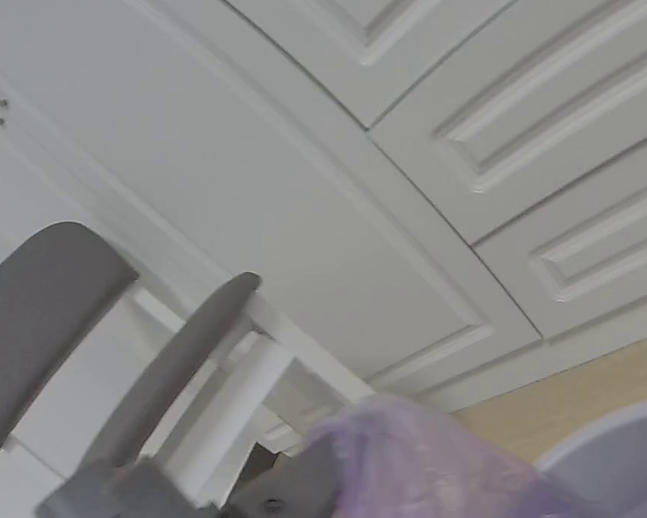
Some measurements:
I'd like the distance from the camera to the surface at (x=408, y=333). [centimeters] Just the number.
58.4
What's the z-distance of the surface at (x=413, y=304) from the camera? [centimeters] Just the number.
55.2
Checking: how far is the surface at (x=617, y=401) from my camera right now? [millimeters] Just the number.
391
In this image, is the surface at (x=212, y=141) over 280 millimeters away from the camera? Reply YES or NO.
YES
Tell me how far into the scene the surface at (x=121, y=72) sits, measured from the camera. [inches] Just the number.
20.8
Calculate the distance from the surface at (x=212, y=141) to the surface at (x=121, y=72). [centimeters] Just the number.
17.2
